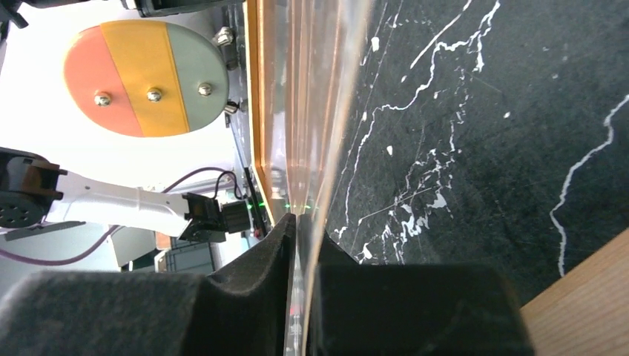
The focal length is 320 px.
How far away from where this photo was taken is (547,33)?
0.076m

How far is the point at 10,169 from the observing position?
42.8 centimetres

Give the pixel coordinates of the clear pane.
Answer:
[311,111]

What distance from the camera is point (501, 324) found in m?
0.030

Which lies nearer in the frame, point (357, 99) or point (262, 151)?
point (357, 99)

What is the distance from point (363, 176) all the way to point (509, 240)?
92 mm

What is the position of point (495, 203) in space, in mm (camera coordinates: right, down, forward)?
(56, 7, 100)

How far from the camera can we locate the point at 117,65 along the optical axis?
45.7 cm

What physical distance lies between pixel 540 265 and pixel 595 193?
2.6 cm

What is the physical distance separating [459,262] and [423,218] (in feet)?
0.076

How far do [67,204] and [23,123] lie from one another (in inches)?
14.06

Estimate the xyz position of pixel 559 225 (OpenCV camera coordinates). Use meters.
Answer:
(0.063, 0.011, 0.082)

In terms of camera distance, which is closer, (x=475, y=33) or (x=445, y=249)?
(x=475, y=33)

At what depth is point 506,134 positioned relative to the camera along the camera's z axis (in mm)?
92

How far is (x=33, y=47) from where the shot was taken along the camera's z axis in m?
0.560

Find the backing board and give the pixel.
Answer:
(586, 297)

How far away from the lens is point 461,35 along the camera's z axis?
100mm

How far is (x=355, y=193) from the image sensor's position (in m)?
0.196
